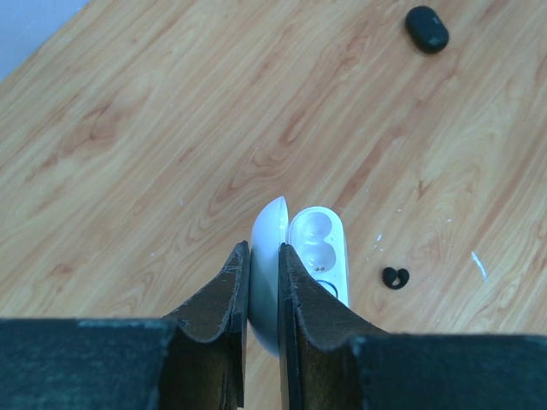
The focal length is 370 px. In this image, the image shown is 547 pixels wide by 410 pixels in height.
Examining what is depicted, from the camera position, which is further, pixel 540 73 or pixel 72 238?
pixel 540 73

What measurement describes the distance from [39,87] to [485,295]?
1.878 feet

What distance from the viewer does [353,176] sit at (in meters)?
0.419

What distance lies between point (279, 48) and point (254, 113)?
0.099m

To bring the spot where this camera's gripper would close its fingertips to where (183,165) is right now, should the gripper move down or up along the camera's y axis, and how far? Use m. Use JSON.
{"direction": "up", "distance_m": 0.065}

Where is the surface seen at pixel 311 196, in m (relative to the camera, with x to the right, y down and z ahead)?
(0.042, -0.009, 0.412)

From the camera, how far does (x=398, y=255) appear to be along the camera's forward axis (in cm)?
39.0

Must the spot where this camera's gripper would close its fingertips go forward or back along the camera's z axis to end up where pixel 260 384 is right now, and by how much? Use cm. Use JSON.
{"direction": "forward", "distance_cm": 20.5}

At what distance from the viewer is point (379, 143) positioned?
0.430 m

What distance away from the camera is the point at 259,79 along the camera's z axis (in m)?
0.460

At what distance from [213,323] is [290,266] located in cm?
4.6

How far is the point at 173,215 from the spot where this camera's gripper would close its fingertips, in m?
0.279

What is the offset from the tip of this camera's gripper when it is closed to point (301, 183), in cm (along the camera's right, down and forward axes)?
(3.4, -4.3, 26.7)

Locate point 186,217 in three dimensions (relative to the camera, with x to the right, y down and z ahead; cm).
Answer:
(-9.6, 1.4, 40.7)

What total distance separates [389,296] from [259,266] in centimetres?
28.0

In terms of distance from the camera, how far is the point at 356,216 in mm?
404

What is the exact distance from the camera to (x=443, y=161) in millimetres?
423

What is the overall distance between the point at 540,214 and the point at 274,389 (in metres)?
0.338

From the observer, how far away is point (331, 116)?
1.452 feet

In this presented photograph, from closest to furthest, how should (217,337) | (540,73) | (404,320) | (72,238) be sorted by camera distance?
(217,337), (404,320), (72,238), (540,73)

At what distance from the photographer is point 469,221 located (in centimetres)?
40.1

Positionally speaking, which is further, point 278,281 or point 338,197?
point 338,197

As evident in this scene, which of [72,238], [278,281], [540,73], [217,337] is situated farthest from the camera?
[540,73]

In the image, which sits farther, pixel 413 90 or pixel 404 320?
pixel 413 90

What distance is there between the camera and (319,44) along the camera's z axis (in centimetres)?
47.5

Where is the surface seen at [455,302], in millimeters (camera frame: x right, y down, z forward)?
(185, 100, 375)

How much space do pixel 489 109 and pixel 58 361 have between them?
51.1cm
